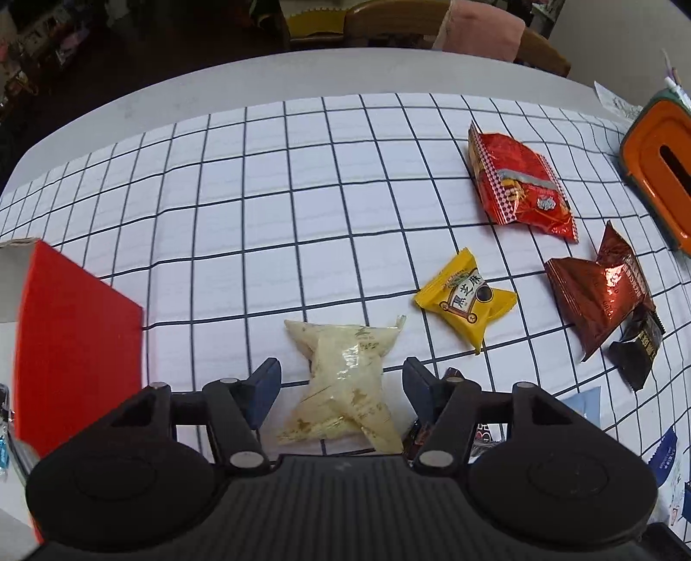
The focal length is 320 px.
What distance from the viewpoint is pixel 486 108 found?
0.289 metres

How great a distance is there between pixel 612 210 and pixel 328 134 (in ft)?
1.011

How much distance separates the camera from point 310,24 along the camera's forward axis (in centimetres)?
125.9

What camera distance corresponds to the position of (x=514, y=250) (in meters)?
0.226

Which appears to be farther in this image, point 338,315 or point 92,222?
point 92,222

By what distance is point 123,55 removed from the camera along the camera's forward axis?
1.624 metres

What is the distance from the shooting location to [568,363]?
194 mm

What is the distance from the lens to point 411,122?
27.2cm

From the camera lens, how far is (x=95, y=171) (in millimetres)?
248

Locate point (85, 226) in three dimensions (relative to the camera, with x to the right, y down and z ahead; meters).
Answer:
(-0.234, -0.056, 0.223)

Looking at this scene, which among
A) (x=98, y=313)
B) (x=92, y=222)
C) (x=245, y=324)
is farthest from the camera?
(x=92, y=222)

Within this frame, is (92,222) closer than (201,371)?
No

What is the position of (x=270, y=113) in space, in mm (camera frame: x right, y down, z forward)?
(-68, -167, 272)

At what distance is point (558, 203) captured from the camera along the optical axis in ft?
0.698

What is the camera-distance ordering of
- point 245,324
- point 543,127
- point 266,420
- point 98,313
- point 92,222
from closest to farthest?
1. point 98,313
2. point 266,420
3. point 245,324
4. point 92,222
5. point 543,127

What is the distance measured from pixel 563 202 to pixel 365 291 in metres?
0.187

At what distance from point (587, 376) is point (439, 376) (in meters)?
0.130

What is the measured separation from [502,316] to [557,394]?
73 mm

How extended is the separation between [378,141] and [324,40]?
1.653 m

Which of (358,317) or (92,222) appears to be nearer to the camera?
(358,317)

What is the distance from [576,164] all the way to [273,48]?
6.139 ft

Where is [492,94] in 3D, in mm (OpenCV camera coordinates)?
(178, -229, 303)

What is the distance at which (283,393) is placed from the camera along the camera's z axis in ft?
0.605
